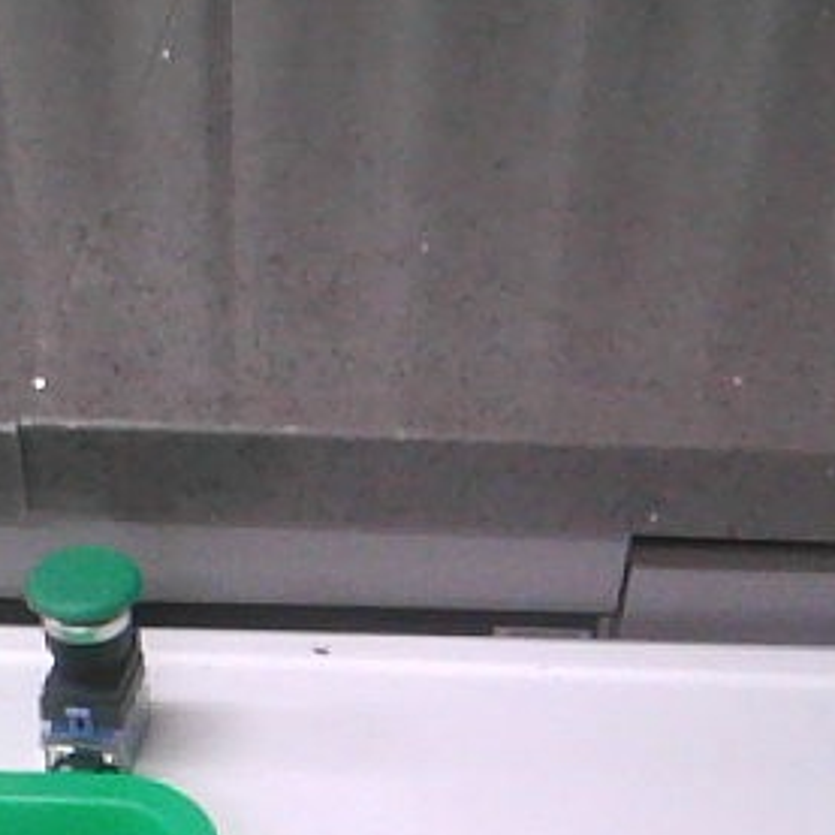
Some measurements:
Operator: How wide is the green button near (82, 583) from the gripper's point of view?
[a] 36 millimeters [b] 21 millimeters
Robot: a
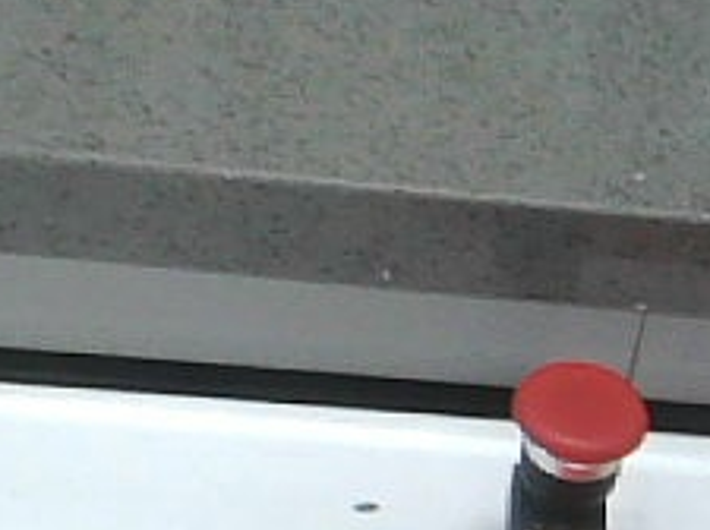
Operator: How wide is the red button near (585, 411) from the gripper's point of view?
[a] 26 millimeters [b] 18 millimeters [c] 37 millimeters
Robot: c
